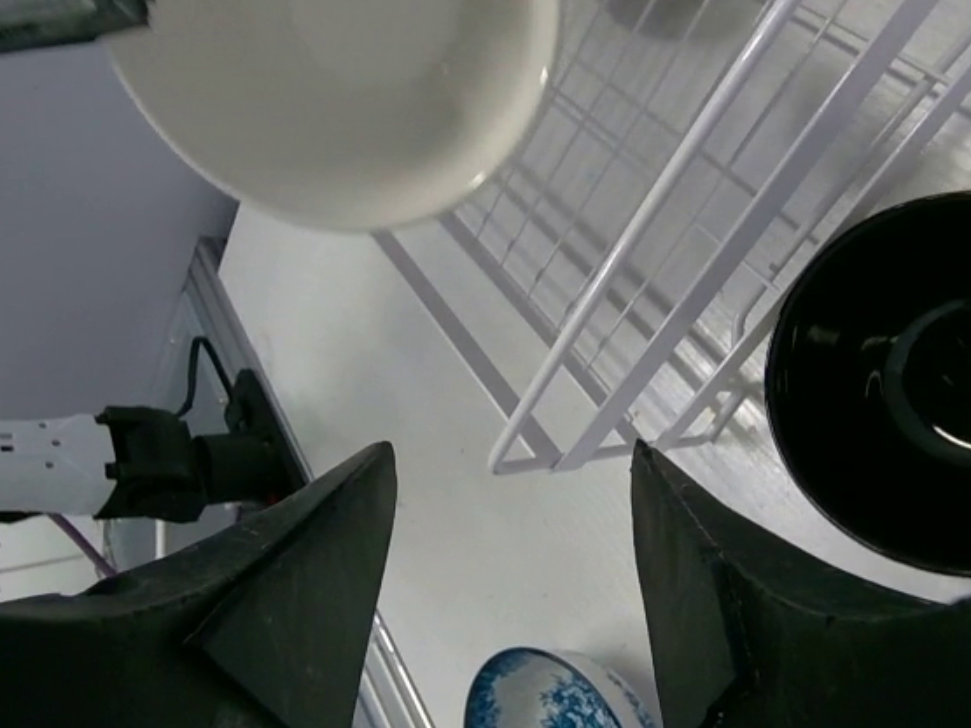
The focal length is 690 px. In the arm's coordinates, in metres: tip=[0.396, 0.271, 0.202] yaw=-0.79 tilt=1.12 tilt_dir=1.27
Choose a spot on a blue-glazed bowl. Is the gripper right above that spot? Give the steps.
Blue-glazed bowl: at (553, 727)
Going straight down, the gripper lands at: (778, 438)
Error right in the image ≈ -0.153 m
Error up in the image ≈ -0.165 m
Image right, in the arm's axes = (cos(yaw), sin(yaw)) = (cos(-0.79), sin(-0.79)) = (0.704, -0.710)
Image up, in the arm's axes = (-sin(yaw), cos(yaw)) = (0.710, 0.704)
Move = error right × image right + error up × image up = -0.153 × (0.704, -0.710) + (-0.165) × (0.710, 0.704) = (-0.225, -0.008) m
New position = tip + move = (0.396, 0.271) + (-0.225, -0.008) = (0.171, 0.263) m
Distance to move = √((-0.225)² + (-0.008)²) = 0.225 m
Lined up (within 0.02 m)? 0.225 ≥ 0.02, so no
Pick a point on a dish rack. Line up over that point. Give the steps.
Dish rack: at (683, 81)
Going straight down, the gripper lands at: (778, 438)
Error right in the image ≈ -0.072 m
Error up in the image ≈ 0.169 m
Image right, in the arm's axes = (cos(yaw), sin(yaw)) = (cos(-0.79), sin(-0.79)) = (0.704, -0.710)
Image up, in the arm's axes = (-sin(yaw), cos(yaw)) = (0.710, 0.704)
Move = error right × image right + error up × image up = -0.072 × (0.704, -0.710) + 0.169 × (0.710, 0.704) = (0.069, 0.170) m
New position = tip + move = (0.396, 0.271) + (0.069, 0.170) = (0.465, 0.441) m
Distance to move = √(0.069² + 0.170²) = 0.183 m
Already lined up (within 0.02 m)? 0.183 ≥ 0.02, so no
